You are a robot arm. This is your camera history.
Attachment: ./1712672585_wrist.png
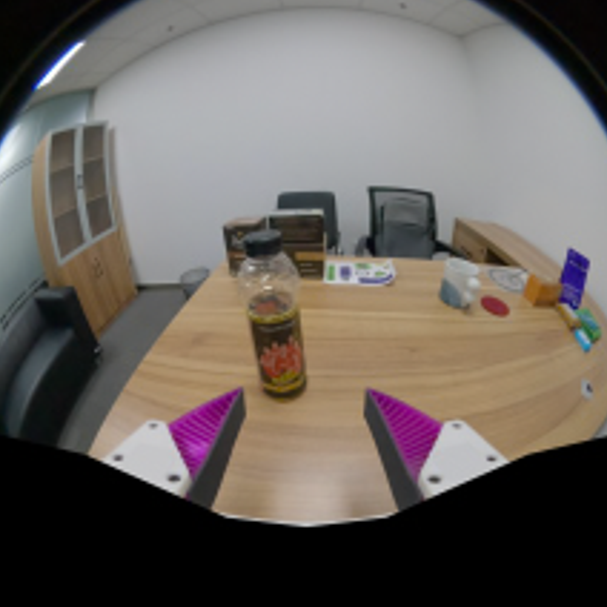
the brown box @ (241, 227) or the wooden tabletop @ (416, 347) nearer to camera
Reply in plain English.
The wooden tabletop is closer to the camera.
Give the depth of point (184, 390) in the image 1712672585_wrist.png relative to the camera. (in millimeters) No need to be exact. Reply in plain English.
It's about 350 millimetres away.
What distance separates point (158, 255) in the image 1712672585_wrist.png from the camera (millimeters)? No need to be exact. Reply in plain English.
Maybe 2037 millimetres.
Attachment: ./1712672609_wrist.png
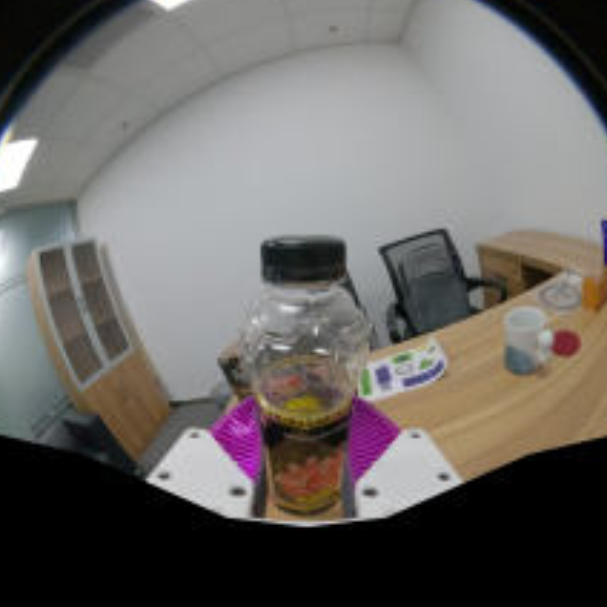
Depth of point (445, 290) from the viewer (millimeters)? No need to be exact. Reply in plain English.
Its depth is about 1051 millimetres.
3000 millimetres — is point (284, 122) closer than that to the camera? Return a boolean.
true
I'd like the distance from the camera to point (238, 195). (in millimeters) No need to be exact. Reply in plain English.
Roughly 1575 millimetres from the viewpoint.
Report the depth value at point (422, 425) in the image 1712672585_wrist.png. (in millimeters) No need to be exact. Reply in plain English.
Roughly 98 millimetres.
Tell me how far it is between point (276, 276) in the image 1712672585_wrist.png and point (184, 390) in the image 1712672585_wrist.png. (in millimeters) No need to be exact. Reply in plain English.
Looks like 253 millimetres.
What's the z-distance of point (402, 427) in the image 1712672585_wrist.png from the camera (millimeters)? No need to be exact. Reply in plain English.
Estimated at 102 millimetres.
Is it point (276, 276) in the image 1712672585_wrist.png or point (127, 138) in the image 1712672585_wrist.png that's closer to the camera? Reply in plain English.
Point (276, 276) in the image 1712672585_wrist.png.
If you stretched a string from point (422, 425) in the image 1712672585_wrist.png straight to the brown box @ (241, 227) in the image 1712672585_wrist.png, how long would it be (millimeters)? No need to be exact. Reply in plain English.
Roughly 603 millimetres in a straight line.
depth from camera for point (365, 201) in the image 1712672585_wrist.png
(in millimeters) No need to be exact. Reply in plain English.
Around 1675 millimetres.
